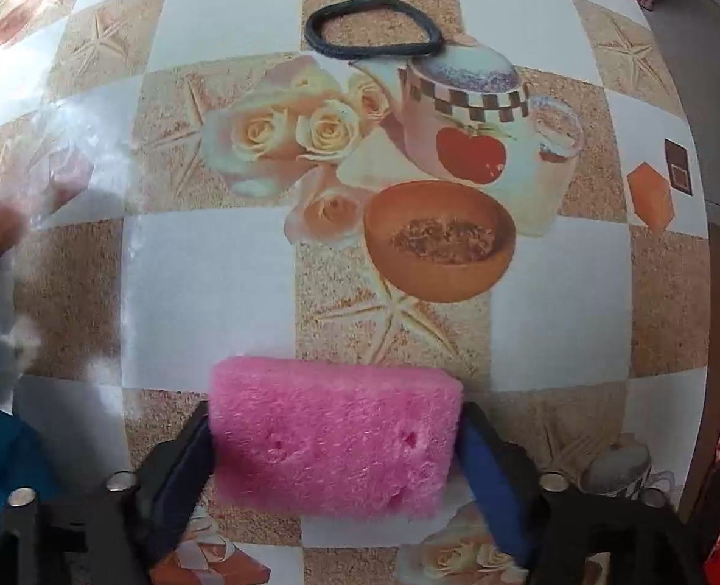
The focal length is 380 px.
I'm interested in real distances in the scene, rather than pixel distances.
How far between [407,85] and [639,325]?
13.1 cm

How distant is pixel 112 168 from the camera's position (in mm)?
116

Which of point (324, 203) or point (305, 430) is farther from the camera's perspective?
point (324, 203)

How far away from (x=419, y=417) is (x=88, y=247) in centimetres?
13.1

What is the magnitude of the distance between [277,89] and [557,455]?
0.17 meters

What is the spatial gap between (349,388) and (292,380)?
1.5 cm

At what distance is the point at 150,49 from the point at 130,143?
47 millimetres

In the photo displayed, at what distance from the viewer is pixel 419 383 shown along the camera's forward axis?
0.327 feet

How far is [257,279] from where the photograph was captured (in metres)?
0.12

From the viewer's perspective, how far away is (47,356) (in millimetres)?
113

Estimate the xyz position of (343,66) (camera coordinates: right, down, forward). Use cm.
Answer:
(-0.5, -8.3, 12.0)

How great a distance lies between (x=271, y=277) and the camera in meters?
0.12

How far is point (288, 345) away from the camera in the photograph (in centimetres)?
11.8

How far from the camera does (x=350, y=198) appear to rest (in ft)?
0.39

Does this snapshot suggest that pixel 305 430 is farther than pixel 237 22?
No

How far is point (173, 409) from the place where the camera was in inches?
4.53

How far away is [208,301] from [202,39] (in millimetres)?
108

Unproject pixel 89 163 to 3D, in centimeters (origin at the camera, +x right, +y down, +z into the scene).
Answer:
(-10.7, -5.3, 11.5)

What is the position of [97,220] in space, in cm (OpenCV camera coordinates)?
(-9.9, -2.9, 11.5)

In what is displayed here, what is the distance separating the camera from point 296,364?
109 millimetres
